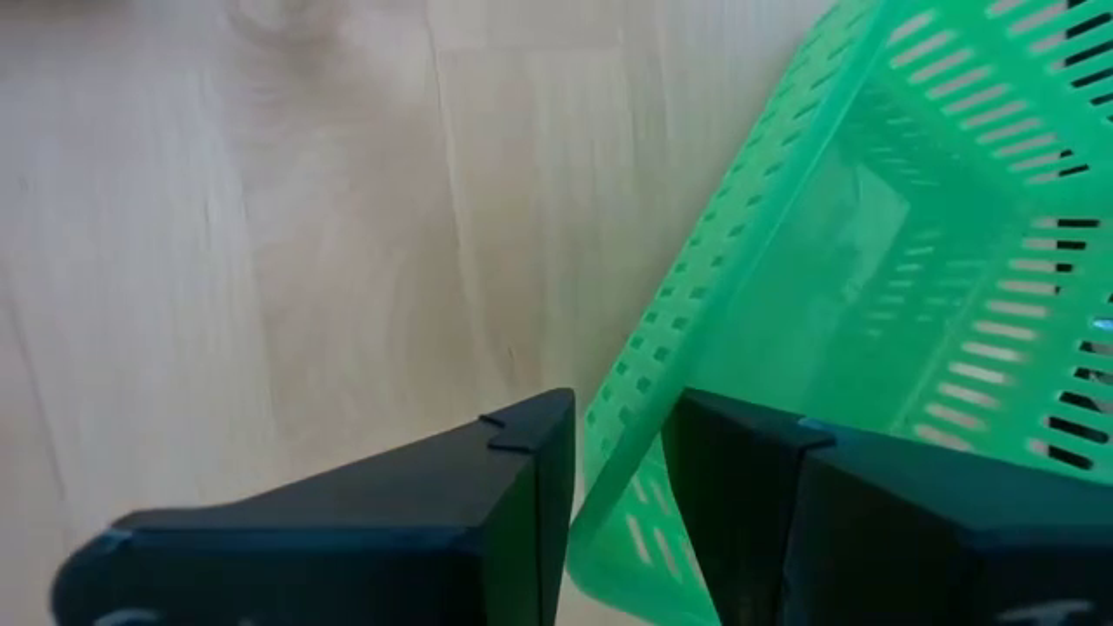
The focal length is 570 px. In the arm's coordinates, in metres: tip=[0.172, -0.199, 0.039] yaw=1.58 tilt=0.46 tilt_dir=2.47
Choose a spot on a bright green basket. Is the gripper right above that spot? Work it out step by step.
Bright green basket: at (882, 298)
Spot straight below the gripper: (612, 416)
Error right in the image ≈ 0.099 m
Error up in the image ≈ 0.024 m
Image right, in the arm's axes = (cos(yaw), sin(yaw)) = (cos(1.58), sin(1.58)) = (-0.009, 1.000)
Image up, in the arm's axes = (-sin(yaw), cos(yaw)) = (-1.000, -0.009)
Move = error right · image right + error up · image up = 0.099 · (-0.009, 1.000) + 0.024 · (-1.000, -0.009) = (-0.025, 0.099) m
Goal = tip + move = (0.172, -0.199) + (-0.025, 0.099) = (0.147, -0.100) m
Length of the move = √((-0.025)² + 0.099²) = 0.102 m
Lined up (within 0.02 m)? 0.102 ≥ 0.02, so no
